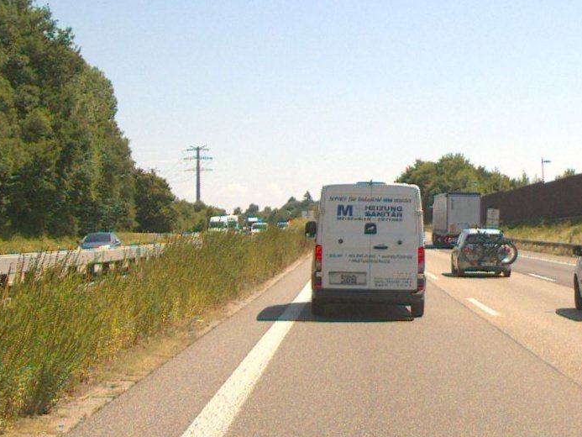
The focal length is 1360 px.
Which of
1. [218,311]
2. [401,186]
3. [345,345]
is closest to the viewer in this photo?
[345,345]

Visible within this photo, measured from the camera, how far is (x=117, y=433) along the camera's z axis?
10.3m

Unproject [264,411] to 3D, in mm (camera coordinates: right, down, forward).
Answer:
(-223, 1546, 11459)

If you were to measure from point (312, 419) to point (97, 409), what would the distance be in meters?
2.04

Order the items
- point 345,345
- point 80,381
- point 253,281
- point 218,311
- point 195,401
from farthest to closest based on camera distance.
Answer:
point 253,281, point 218,311, point 345,345, point 80,381, point 195,401

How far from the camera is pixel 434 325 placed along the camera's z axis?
858 inches

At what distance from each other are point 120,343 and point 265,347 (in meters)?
1.99

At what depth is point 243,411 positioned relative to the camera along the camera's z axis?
1144 centimetres

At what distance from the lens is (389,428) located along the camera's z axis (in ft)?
34.8

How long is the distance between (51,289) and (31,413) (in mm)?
1905

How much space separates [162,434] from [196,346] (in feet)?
23.9

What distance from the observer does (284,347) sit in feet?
57.5

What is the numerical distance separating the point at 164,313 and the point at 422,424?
9.32 meters

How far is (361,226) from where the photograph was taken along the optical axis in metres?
22.2

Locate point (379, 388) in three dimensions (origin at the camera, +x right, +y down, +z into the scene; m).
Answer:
(0.85, 1.57, 13.07)

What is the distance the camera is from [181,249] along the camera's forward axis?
24.6 m

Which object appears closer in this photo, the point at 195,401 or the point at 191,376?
the point at 195,401

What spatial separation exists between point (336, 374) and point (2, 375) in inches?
191

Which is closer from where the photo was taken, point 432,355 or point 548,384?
point 548,384

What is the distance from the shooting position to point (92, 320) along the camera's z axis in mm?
13478

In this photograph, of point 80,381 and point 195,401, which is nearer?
point 195,401

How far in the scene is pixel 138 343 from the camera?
57.6ft

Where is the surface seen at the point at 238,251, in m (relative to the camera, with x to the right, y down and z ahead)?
(-1.34, 0.81, 34.60)
